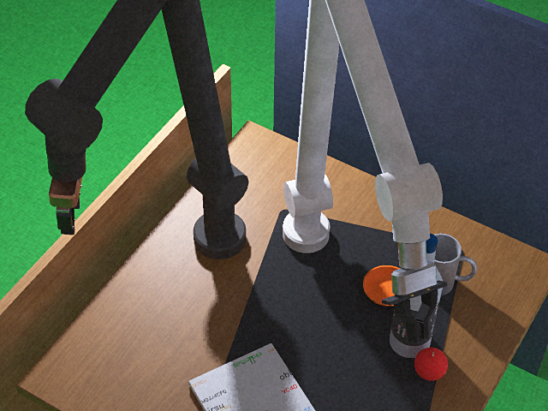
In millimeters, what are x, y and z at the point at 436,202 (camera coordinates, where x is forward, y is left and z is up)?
(1613, -235, 4)

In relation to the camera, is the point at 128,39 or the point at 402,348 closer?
the point at 128,39

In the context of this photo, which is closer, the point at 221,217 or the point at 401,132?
the point at 401,132

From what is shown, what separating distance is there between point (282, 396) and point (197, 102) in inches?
21.43

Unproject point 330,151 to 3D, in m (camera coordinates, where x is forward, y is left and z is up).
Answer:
(2.576, -0.131, 0.124)

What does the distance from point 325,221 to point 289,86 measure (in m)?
0.416

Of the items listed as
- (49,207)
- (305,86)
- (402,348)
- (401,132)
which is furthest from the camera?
(49,207)

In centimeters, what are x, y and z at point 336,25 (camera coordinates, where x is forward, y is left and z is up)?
(164.9, -9.2, 26.6)

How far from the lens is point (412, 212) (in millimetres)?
1612

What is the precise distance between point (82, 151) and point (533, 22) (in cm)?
86.9

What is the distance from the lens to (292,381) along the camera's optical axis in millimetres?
2003

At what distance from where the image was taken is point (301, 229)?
218.1cm

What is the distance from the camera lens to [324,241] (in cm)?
220.2

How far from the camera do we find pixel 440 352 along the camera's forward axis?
200.3cm

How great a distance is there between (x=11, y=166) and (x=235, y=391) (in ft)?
4.652

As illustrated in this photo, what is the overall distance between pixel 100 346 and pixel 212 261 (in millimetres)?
282

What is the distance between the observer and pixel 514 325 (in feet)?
6.909

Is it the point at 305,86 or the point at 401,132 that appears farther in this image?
the point at 305,86

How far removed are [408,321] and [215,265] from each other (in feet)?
2.025

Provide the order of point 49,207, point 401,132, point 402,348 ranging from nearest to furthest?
point 401,132 < point 402,348 < point 49,207

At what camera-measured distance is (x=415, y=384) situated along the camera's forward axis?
2.017 metres

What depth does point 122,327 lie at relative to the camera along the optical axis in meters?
2.092

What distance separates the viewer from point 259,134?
2.421 meters
